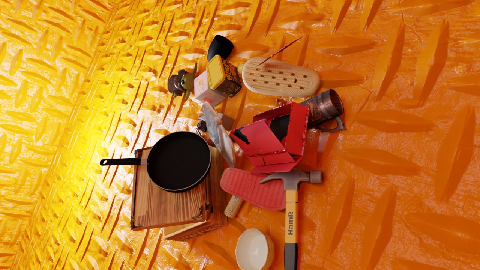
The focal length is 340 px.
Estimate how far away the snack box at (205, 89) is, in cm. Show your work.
Edge pixels: (196, 77), (217, 104)
Physical size ≈ 13.0 cm
Size in the image = √((217 - 196)² + (104 - 77)²) = 34 px
Depth = focal length · physical size / size in the image = 340 · 13.0 / 34 = 130.0 cm
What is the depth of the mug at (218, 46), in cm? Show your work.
Edge pixels: (208, 48), (233, 48)
Physical size ≈ 9.8 cm
Size in the image = 233 - 208 = 25 px
Depth = focal length · physical size / size in the image = 340 · 9.8 / 25 = 133.3 cm
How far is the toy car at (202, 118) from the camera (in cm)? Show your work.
Edge pixels: (205, 102), (203, 133)
Physical size ≈ 11.7 cm
Size in the image = √((205 - 203)² + (133 - 102)²) = 31 px
Depth = focal length · physical size / size in the image = 340 · 11.7 / 31 = 128.3 cm
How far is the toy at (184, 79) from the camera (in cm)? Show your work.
Edge pixels: (196, 62), (173, 96)
Physical size ≈ 17.8 cm
Size in the image = √((196 - 173)² + (96 - 62)²) = 41 px
Depth = focal length · physical size / size in the image = 340 · 17.8 / 41 = 147.6 cm
